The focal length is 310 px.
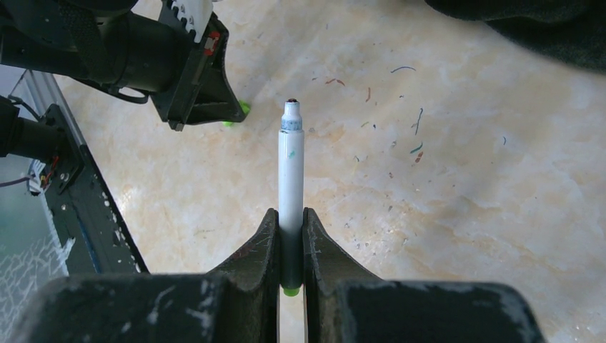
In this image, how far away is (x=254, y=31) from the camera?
1.269 feet

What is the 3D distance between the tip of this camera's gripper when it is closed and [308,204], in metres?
0.15

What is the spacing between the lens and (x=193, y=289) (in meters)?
0.03

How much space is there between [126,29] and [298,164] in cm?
19.9

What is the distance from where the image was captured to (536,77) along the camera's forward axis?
0.23 metres

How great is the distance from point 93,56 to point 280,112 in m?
0.18

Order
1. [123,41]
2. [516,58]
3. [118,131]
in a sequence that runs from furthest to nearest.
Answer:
[118,131], [516,58], [123,41]

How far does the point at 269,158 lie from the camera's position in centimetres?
33.4

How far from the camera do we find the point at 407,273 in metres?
0.25

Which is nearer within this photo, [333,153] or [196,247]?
[333,153]

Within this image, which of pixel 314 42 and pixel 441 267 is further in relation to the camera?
pixel 314 42

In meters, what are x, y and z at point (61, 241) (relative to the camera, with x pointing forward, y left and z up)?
(0.475, 0.375, -0.106)

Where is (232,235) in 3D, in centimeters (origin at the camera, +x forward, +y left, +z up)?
(33.5, 7.7, -6.7)

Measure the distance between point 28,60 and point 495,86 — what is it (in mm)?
333

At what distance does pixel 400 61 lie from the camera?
28.8 cm

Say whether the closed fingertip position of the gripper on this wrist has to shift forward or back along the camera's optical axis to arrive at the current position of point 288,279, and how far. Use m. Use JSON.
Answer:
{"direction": "back", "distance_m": 0.051}

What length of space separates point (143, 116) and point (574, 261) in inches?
20.11

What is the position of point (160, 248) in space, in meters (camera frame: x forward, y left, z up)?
(0.382, 0.178, -0.093)

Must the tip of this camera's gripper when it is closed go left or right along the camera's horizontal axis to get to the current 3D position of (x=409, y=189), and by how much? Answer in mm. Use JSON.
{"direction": "right", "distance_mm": 94}

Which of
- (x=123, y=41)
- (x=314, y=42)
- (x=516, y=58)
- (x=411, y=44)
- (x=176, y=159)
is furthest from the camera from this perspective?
(x=176, y=159)

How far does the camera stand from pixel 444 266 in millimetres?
236

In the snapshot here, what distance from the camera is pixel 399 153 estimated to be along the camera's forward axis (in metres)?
0.27

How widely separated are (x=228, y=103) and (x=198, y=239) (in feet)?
0.52

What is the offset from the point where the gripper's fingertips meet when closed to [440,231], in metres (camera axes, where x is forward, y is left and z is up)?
(0.094, -0.112, -0.025)

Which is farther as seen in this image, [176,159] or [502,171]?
[176,159]

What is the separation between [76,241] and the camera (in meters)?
0.46

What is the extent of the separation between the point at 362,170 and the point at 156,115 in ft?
1.05
